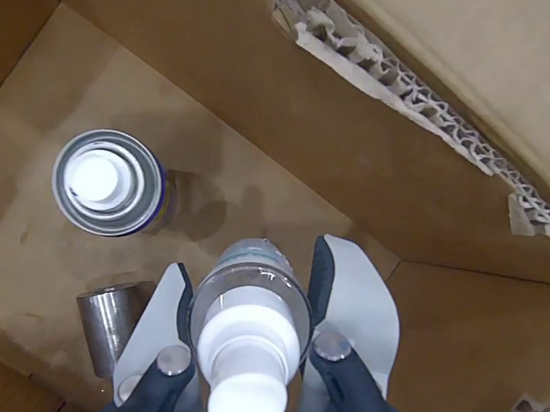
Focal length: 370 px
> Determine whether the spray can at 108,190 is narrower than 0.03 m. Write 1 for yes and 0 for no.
0
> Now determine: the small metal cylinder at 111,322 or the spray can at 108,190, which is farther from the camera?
The small metal cylinder.
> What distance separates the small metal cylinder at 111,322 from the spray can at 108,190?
0.107 m.
